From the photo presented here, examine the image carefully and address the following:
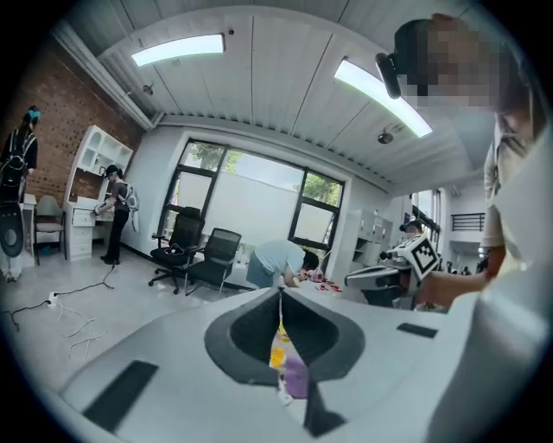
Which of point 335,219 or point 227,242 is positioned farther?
point 335,219

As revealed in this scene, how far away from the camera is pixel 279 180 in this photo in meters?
2.623

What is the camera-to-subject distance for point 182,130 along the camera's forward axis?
2.022 m

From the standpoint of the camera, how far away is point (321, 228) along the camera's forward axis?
108.35 inches

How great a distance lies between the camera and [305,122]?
5.899 feet

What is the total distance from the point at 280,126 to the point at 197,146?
1.885 metres

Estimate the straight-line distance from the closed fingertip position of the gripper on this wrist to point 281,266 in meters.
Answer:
1.349

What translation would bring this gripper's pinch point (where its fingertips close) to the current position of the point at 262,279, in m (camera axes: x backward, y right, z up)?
(-1.273, -0.188, -0.578)

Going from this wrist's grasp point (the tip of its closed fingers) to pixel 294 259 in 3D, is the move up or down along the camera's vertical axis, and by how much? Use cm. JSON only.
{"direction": "down", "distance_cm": 34.6}

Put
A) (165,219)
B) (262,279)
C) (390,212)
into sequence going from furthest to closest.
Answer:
1. (390,212)
2. (165,219)
3. (262,279)

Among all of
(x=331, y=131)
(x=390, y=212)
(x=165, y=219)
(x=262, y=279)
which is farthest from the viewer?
(x=390, y=212)

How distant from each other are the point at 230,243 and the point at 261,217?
87.4 centimetres

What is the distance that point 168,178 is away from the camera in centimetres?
213.6

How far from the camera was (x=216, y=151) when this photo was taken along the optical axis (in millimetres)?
2448

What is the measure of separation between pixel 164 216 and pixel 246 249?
6.259 feet

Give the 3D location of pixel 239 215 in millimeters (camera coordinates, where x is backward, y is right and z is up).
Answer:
(-2482, -756, 136)

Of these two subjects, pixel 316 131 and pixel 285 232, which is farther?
pixel 285 232

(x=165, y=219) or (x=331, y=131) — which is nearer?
(x=331, y=131)

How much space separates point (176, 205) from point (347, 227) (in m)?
3.485

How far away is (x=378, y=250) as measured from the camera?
1.812 m

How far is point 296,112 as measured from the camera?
164.6 cm

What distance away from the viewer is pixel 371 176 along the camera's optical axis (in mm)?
2463

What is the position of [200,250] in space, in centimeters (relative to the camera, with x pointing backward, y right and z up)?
(-170.2, -113.8, -40.3)

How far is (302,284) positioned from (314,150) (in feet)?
8.176

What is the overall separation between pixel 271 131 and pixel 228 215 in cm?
180.9

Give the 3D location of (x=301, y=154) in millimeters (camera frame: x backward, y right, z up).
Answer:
(-2355, 465, 1344)

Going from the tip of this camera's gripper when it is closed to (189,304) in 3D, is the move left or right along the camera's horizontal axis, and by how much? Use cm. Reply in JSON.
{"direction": "left", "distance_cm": 113.9}
